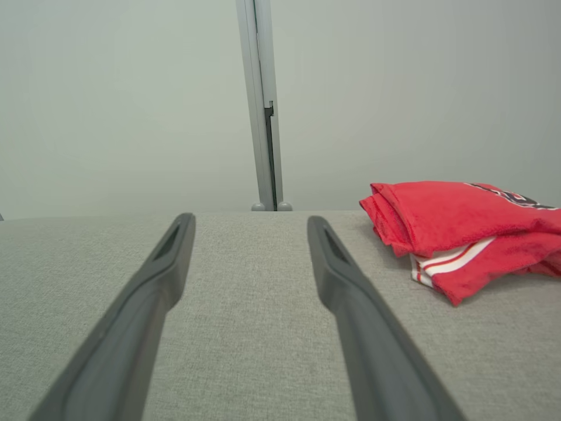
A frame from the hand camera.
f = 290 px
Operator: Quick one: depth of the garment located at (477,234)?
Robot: roughly 291 mm
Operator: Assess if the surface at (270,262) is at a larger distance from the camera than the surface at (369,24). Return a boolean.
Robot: false
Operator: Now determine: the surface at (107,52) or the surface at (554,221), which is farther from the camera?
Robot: the surface at (107,52)
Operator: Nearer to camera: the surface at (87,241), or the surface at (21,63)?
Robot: the surface at (87,241)
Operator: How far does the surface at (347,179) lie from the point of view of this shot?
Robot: roughly 733 mm
